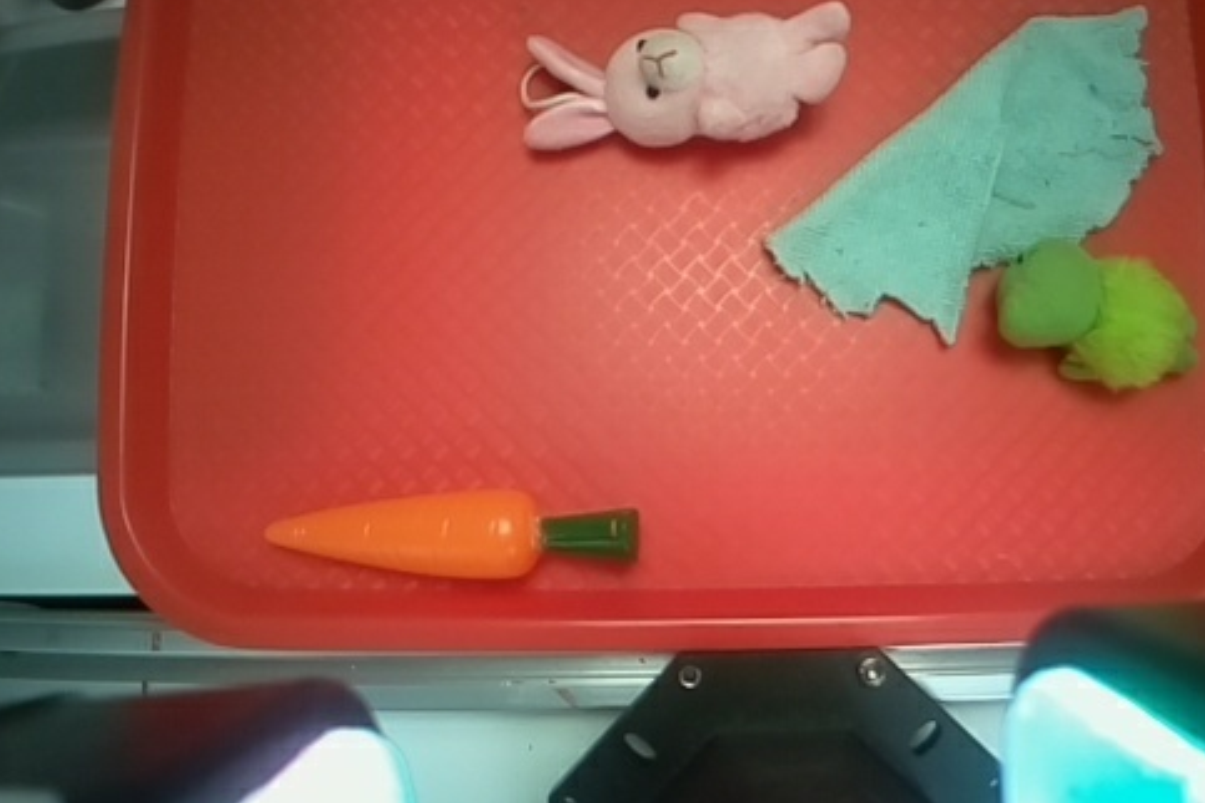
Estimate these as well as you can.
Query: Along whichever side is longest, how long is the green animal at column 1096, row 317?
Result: About 68 mm.
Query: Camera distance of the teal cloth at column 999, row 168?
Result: About 291 mm.
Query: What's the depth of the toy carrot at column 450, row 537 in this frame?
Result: About 263 mm.
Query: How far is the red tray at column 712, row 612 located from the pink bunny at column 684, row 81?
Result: About 173 mm.
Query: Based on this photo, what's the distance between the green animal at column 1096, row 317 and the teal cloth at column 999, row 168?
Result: About 69 mm.
